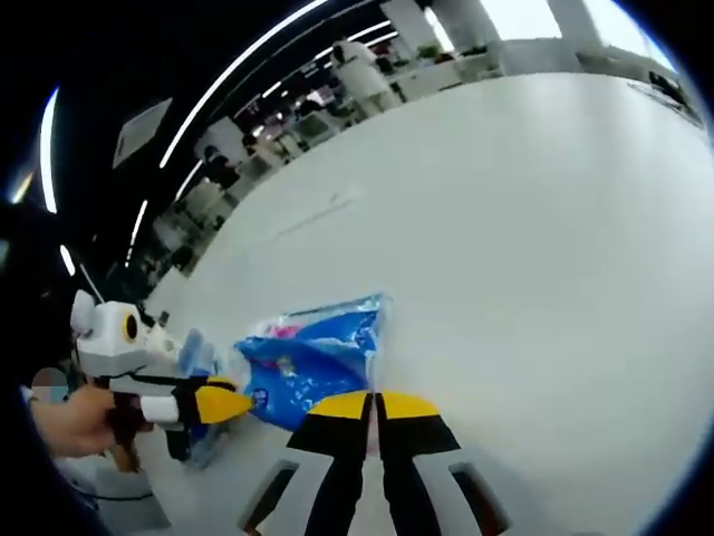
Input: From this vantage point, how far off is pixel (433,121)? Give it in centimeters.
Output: Estimated at 40.4 cm.
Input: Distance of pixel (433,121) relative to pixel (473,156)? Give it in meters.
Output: approx 0.234 m
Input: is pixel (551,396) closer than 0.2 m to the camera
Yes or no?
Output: yes
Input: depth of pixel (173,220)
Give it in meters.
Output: Looks like 3.458 m.
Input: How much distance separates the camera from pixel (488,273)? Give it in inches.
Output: I'd estimate 6.0 in.
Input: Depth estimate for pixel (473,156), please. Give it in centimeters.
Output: 25.0 cm or so.
